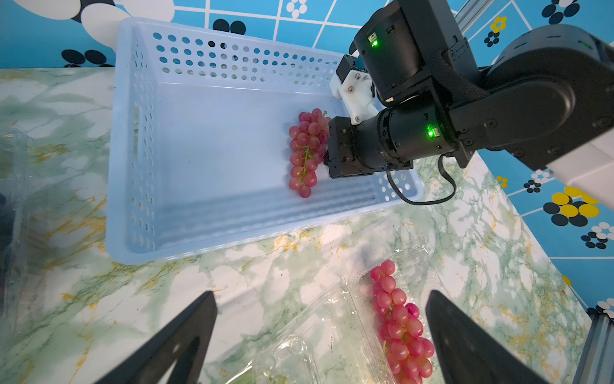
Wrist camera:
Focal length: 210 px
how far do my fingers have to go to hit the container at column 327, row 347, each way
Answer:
1.2 cm right, 19.5 cm down and 8.3 cm forward
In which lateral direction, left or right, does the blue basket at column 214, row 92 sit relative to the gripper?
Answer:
Left
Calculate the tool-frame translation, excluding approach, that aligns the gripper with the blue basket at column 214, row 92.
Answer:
16.1 cm left and 5.1 cm up
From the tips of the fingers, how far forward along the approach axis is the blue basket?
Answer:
29.6 cm
